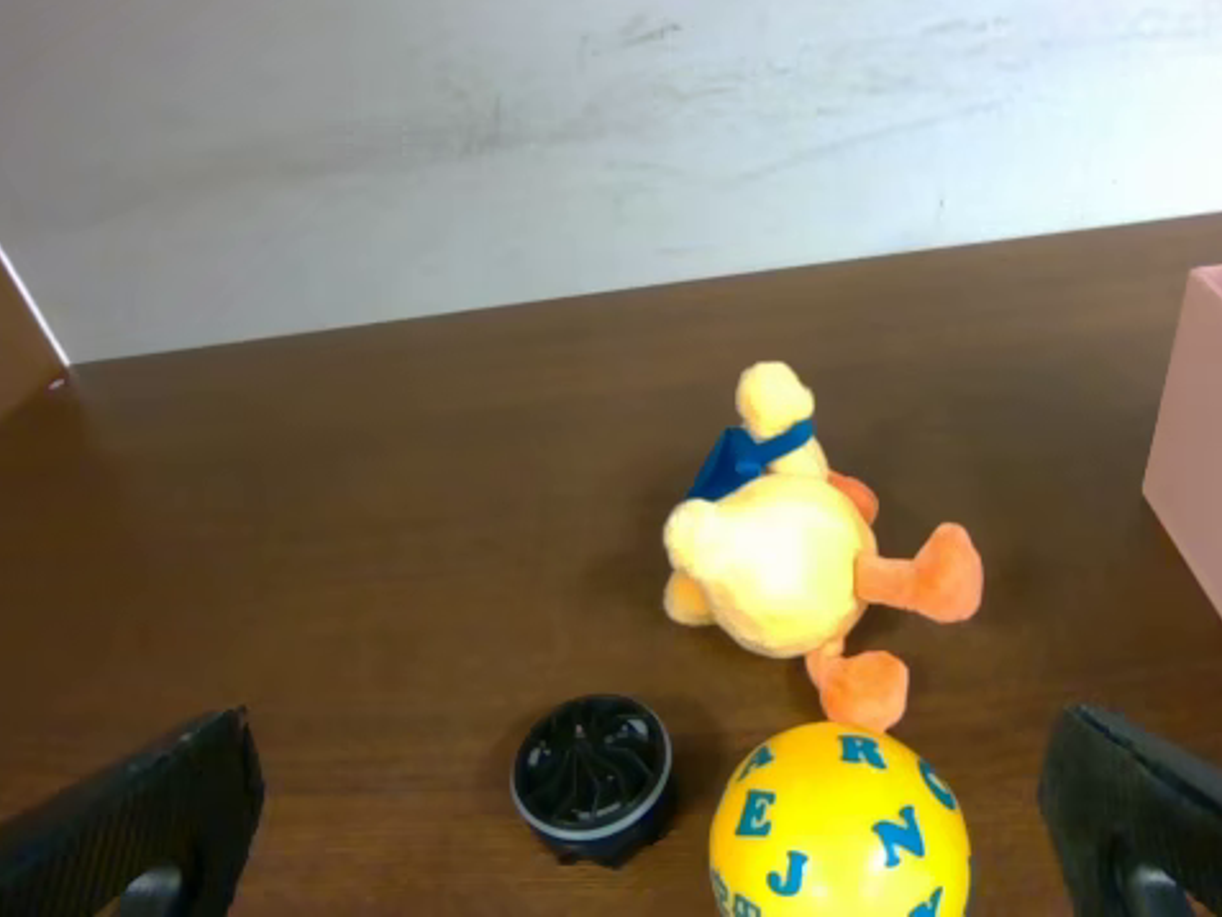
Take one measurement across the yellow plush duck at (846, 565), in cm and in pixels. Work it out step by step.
True size ≈ 10.1 cm
Edges: (703, 475), (931, 619)
Size in the image = √((931 - 703)² + (619 - 475)²) = 270 px
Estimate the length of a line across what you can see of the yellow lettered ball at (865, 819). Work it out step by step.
True size ≈ 6.5 cm
Edges: (713, 819), (961, 819)
Size in the image = 961 - 713 = 248 px
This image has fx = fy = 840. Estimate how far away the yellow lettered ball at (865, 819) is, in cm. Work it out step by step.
Depth = focal length × true size / size in the image = 840 × 6.5 / 248 = 22.0 cm
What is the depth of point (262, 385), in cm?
59.1
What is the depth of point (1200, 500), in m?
0.31
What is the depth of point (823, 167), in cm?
57.0
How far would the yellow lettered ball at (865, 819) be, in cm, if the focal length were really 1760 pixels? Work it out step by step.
Depth = focal length × true size / size in the image = 1760 × 6.5 / 248 = 46.1 cm
